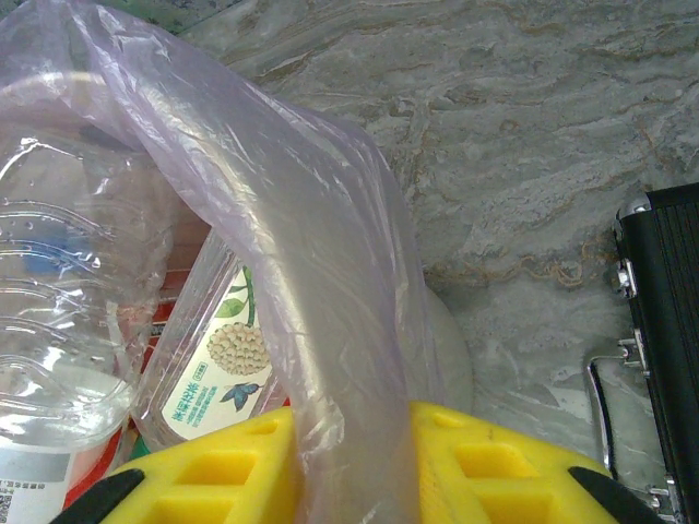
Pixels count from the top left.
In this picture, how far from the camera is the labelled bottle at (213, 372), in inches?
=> 6.3in
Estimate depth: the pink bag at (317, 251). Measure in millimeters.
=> 89mm
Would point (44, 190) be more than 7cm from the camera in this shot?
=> yes
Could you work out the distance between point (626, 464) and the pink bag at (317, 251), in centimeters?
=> 32.5cm
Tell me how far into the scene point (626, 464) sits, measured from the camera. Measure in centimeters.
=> 29.8cm
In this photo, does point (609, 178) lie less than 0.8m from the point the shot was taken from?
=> yes
